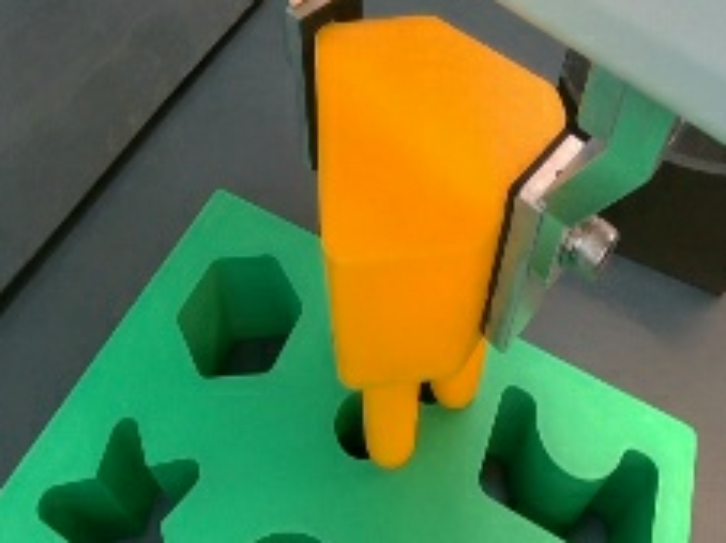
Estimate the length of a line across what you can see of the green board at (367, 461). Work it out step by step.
Physical size ≈ 25.3 cm
Opposite edges: (24, 461), (692, 461)
Apparent size = 692 − 24 = 668 px
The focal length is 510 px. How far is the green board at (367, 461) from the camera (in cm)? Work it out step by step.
Distance = focal length × physical size / apparent size = 510 × 25.3 / 668 = 19.3 cm
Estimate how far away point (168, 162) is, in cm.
33.3
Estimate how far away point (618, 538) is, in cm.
21.2
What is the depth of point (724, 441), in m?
0.251
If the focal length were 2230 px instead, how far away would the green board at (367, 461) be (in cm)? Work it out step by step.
Distance = focal length × physical size / apparent size = 2230 × 25.3 / 668 = 84.5 cm
